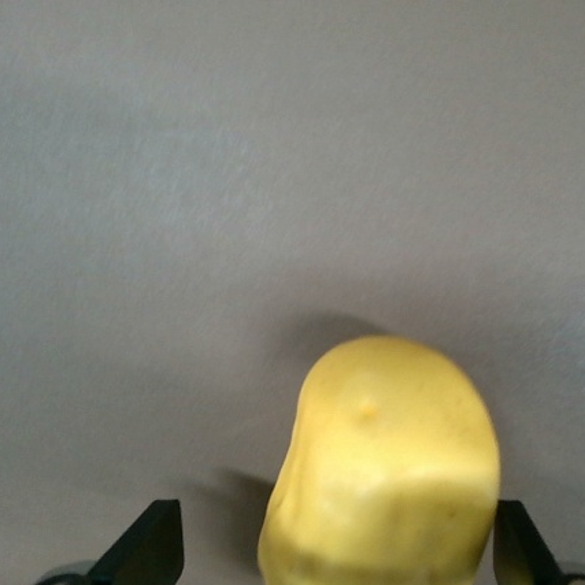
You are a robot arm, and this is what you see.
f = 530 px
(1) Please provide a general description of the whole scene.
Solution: A smooth, rounded yellow object appears in the lower part of the view, between two dark gripper fingers. Behind it is a plain grey surface on which soft shadows are visible. Nothing else stands out in the scene.
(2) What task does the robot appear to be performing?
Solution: The robot appears to be picking up or placing a rounded yellow object on a grey surface.
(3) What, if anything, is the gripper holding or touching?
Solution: A smooth, rounded yellow object.
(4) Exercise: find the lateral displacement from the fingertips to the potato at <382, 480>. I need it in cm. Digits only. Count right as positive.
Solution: 1.3
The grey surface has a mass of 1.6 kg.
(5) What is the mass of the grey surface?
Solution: The mass of the grey surface is 1.6 kg.
